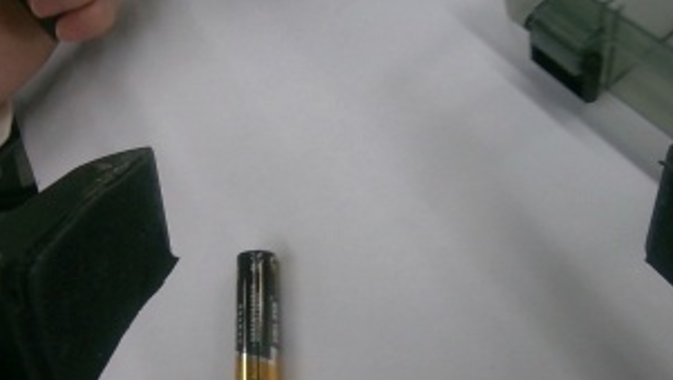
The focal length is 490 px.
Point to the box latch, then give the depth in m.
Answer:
(564, 61), 0.141 m

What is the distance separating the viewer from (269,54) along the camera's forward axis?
0.730 feet

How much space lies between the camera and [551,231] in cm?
14.7

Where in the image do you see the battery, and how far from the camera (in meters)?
(258,327), 0.166 meters

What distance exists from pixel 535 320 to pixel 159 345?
13.7 cm

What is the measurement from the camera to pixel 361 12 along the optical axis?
210mm

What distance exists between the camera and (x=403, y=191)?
0.566 ft

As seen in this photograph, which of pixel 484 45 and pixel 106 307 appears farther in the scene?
pixel 484 45

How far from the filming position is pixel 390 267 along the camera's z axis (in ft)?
0.542

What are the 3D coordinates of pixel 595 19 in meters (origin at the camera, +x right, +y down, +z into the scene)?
(0.070, -0.046, 0.124)

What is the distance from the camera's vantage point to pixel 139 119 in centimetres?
24.2

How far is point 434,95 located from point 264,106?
0.075 m

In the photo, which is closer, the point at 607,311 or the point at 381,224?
the point at 607,311

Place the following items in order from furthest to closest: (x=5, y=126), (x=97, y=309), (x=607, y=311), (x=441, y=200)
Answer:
(x=5, y=126), (x=441, y=200), (x=607, y=311), (x=97, y=309)

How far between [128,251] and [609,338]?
0.126 m

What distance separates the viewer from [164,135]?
23.1cm

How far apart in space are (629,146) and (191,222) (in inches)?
6.54

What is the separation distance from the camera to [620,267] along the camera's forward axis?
0.136 meters

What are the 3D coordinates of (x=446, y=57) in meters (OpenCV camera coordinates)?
(0.043, -0.052, 0.185)
